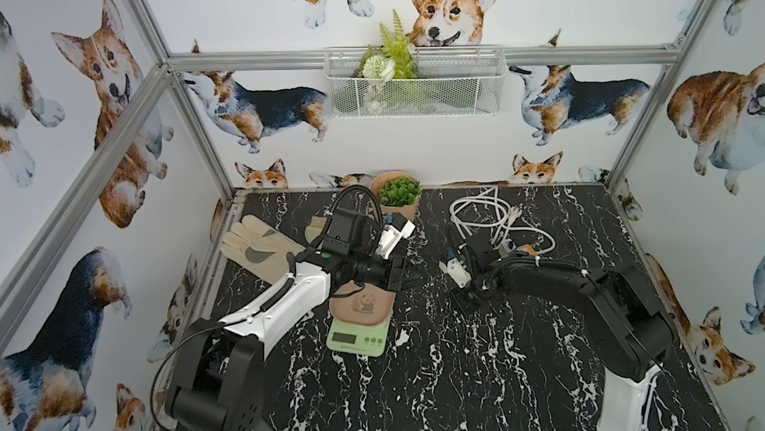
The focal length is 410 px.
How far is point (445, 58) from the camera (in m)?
0.925
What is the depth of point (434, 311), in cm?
97.4
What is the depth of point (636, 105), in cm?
107.9
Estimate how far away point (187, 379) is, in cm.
46.0
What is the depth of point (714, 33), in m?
0.871
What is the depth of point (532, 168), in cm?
123.8
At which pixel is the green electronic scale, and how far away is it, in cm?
(342, 337), 92.0 cm
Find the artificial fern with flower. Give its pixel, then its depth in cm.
(393, 59), 83.4 cm
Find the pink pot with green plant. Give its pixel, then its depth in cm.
(396, 191), 104.4 cm
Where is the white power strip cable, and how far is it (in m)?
(486, 217), 1.173 m
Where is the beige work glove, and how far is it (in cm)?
(254, 245), 109.0 cm
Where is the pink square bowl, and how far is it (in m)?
(357, 303), 0.952 m
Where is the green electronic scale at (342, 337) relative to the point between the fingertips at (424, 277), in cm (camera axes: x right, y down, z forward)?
-18.1, 15.0, 9.9
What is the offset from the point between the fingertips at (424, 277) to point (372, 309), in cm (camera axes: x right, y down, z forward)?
-11.5, 9.1, 12.4
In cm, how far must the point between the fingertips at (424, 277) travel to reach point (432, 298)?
20.0
